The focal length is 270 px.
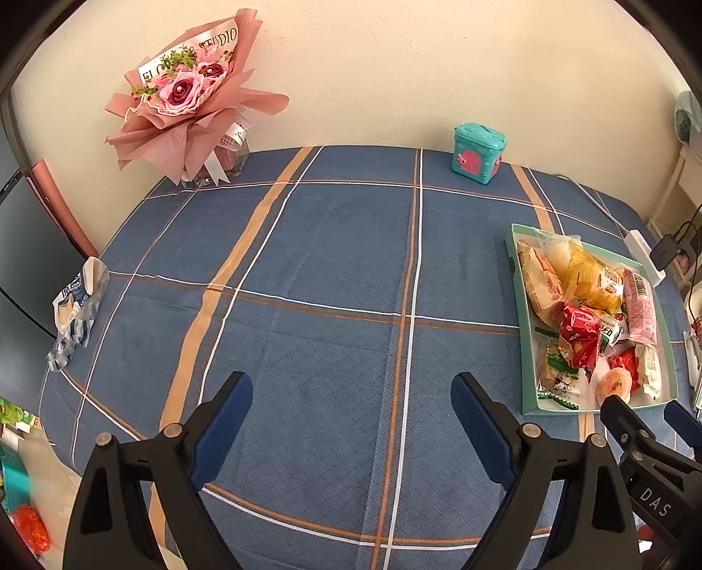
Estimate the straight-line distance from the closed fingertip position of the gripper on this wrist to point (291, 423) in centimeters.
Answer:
12.1

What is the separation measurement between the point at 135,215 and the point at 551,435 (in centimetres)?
81.0

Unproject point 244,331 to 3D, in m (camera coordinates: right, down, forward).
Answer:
(-0.111, 0.031, 0.268)

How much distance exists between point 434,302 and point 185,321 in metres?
0.286

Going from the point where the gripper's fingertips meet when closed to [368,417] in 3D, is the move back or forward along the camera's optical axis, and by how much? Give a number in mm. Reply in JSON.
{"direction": "forward", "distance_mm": 83}

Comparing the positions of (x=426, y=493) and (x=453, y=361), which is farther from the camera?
(x=453, y=361)

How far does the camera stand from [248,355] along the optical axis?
0.252 metres

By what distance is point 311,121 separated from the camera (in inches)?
17.75

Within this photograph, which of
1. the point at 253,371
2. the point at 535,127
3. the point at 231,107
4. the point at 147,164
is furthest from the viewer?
the point at 147,164

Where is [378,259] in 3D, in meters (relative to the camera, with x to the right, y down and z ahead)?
(0.033, -0.048, 0.307)

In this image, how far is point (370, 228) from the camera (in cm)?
33.6

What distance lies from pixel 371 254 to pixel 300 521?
0.939 ft

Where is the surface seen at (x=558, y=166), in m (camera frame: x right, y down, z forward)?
(0.447, -0.288, 0.392)

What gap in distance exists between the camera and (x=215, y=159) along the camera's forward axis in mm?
387

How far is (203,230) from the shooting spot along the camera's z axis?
37.4 cm

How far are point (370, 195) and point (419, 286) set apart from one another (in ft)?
0.562

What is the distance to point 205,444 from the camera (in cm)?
6.4

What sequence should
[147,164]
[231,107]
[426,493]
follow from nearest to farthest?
[426,493], [231,107], [147,164]

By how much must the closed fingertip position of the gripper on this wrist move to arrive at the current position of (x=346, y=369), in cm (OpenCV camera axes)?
(-0.3, 2.7, 10.9)

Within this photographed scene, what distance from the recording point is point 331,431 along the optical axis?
209 millimetres

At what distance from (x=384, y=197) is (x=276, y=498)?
38.5 centimetres

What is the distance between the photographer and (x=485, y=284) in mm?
275

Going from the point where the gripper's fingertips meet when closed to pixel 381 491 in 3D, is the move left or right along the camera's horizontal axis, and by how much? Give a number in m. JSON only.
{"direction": "right", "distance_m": 0.025}

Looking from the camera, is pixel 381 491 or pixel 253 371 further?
pixel 253 371

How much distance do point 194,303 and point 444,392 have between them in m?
0.295

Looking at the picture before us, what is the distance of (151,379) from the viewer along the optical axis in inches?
9.44
